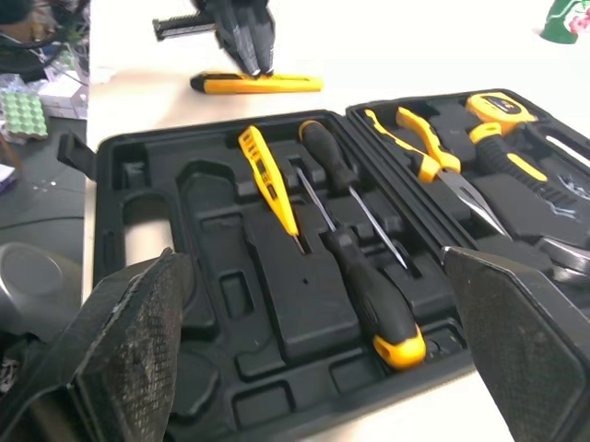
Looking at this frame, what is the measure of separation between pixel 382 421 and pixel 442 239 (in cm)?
10.5

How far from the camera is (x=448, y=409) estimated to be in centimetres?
16.9

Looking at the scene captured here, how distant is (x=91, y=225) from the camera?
8.95 inches

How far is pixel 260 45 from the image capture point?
0.770 ft

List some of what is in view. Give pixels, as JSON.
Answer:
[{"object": "yellow utility knife", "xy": [258, 85]}]

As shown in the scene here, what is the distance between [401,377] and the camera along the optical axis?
6.01 inches

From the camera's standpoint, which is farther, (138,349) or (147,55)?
(147,55)

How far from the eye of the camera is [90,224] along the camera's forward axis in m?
0.23

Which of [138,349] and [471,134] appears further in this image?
[471,134]

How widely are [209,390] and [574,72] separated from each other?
0.60 m

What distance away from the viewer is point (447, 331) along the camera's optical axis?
0.19 meters

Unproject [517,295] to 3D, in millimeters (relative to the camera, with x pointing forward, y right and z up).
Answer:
(67, 41, -14)

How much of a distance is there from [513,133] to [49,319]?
17.52 inches

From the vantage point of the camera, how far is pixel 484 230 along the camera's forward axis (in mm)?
231

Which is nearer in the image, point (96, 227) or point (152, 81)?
point (96, 227)

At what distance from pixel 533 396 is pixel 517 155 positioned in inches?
10.34

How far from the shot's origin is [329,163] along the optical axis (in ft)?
0.88

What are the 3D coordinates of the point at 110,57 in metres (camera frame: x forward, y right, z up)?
(0.438, -0.227, 0.201)
